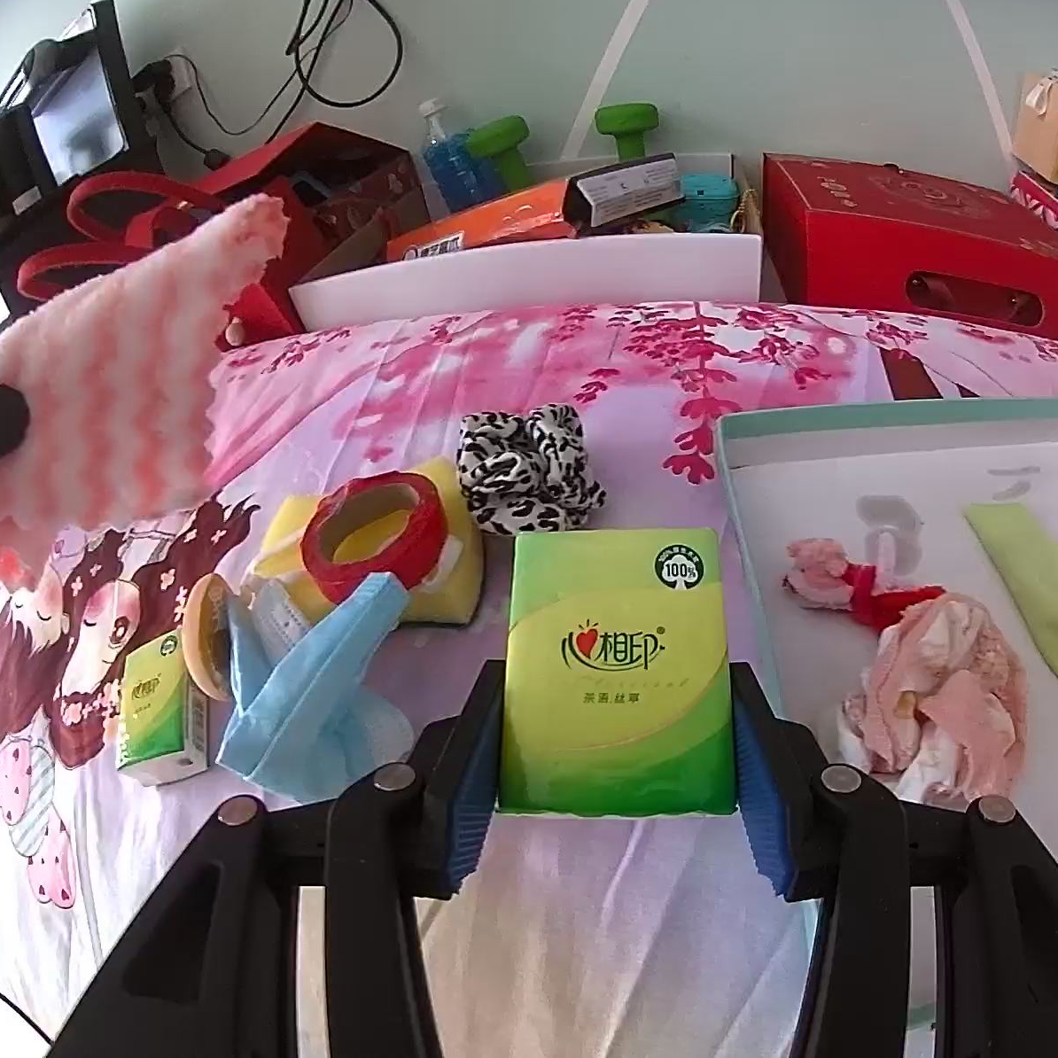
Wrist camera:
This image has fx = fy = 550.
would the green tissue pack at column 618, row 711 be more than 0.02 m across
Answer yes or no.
Yes

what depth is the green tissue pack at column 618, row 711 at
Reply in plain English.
Around 0.102 m.

